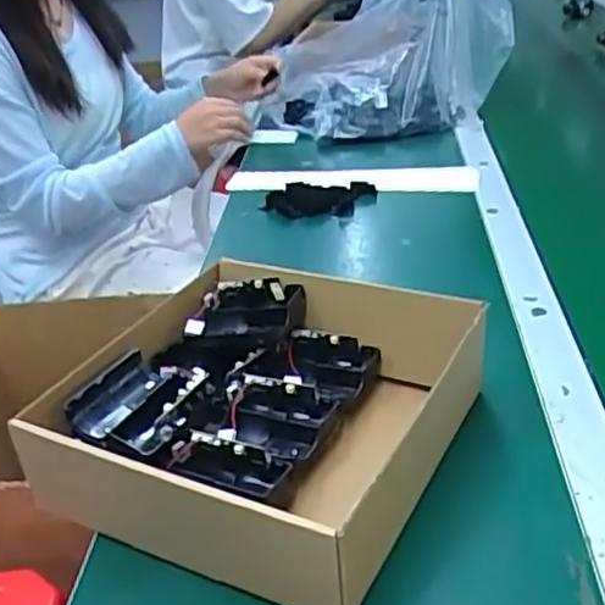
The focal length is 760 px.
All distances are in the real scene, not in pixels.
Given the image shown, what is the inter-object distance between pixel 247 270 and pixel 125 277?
25.67 inches

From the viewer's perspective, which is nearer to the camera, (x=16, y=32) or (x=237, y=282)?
(x=237, y=282)

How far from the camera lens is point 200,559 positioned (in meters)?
0.43

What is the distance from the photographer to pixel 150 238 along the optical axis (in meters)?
1.25

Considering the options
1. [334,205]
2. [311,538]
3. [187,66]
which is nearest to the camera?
[311,538]

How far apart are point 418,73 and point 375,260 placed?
1.333 feet

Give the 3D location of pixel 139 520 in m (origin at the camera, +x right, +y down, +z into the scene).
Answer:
(-0.096, 0.129, 0.445)

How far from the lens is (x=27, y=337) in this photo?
1.23m

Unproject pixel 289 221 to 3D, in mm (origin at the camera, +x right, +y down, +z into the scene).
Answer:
(-15, -93, 884)

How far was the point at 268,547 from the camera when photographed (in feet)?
1.28

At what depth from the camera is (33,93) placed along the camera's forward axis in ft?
3.72

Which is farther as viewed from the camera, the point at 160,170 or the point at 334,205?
the point at 160,170

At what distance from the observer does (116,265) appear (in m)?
1.20

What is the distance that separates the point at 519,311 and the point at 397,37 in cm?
70.6

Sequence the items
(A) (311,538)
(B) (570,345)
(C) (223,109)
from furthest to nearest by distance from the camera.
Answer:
(C) (223,109) → (B) (570,345) → (A) (311,538)

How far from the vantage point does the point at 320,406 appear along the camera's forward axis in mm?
525

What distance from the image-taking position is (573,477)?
48.5cm

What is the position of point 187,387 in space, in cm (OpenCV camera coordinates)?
(-7.7, 5.7, 50.7)

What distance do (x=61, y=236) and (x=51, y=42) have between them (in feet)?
0.92

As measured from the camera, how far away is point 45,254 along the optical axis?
3.816 ft

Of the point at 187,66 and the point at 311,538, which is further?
the point at 187,66

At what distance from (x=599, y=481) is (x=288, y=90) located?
88.6cm

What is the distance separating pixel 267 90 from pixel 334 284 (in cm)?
71.8
